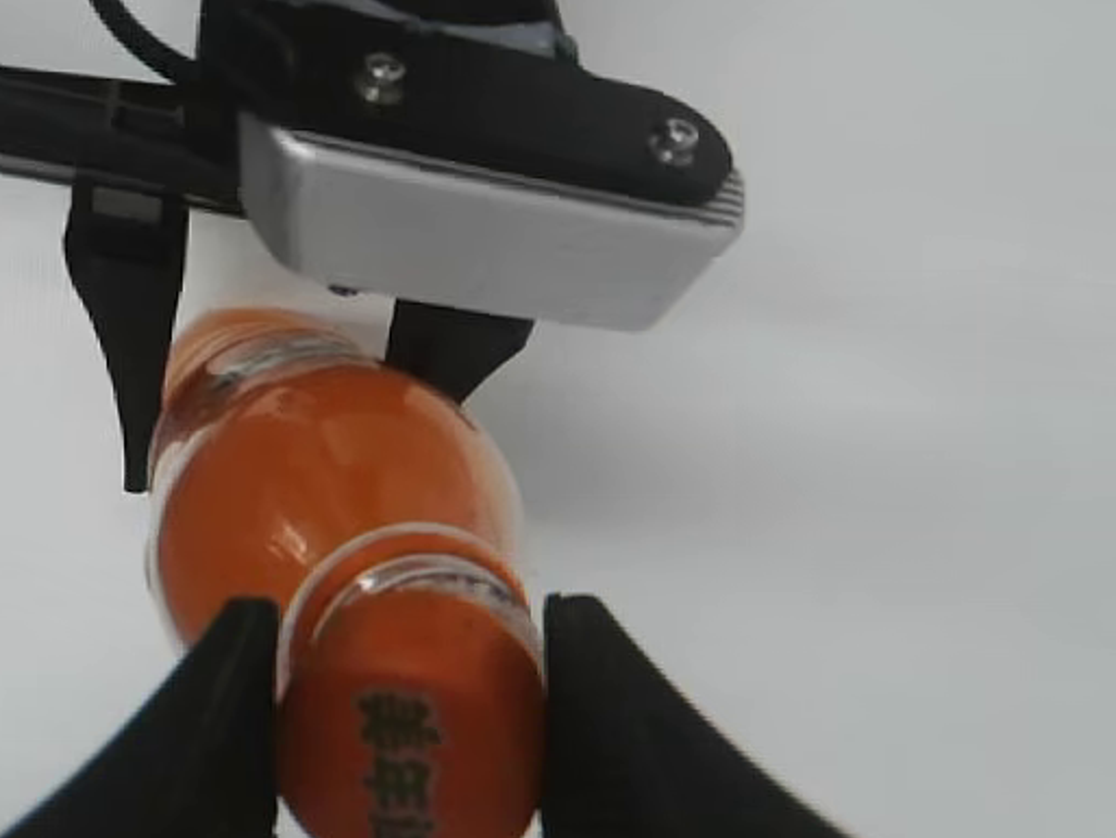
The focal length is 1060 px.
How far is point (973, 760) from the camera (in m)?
0.42
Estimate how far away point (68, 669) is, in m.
0.34
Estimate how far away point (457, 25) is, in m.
0.16
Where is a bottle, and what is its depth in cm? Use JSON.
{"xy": [325, 488], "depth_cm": 15.4}
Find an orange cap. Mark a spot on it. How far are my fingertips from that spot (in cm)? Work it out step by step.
Where the fingertips would meet: at (414, 685), depth ~ 12.1 cm
Orange cap: at (412, 708), depth ~ 10.6 cm
Forward = object depth - fingertip depth = 10.6 - 12.1 = -1.5 cm
Right of the fingertips ~ 0.0 cm
Down from the fingertips ~ -0.1 cm
Total distance = sqrt(forward**2 + right**2 + down**2) = sqrt((-1.5)**2 + 0.0**2 + (-0.1)**2) = 1.5 cm
